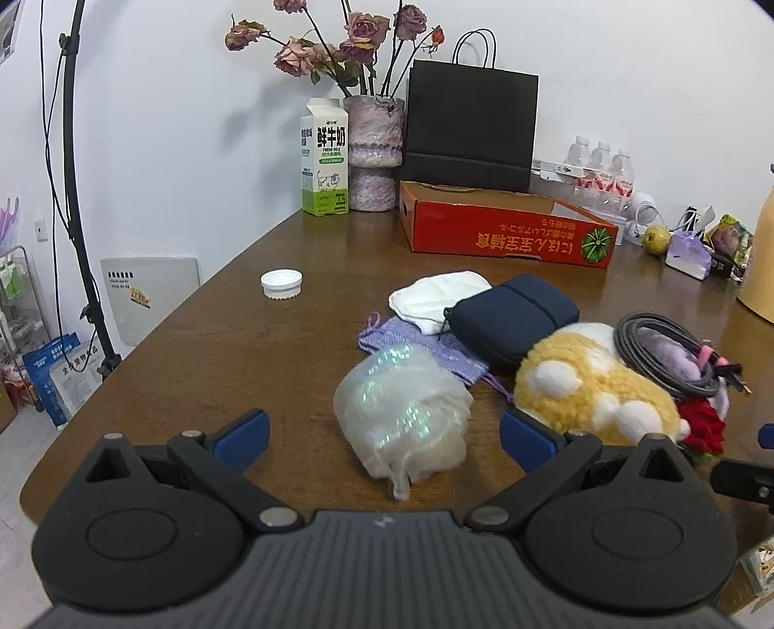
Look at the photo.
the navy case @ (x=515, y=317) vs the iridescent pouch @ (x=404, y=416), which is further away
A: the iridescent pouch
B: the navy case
B

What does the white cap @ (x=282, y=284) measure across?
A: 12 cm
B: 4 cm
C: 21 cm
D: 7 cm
B

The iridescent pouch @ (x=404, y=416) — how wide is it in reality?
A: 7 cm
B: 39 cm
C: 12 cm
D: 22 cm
A

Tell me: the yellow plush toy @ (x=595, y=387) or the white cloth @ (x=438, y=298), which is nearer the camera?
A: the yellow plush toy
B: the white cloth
A

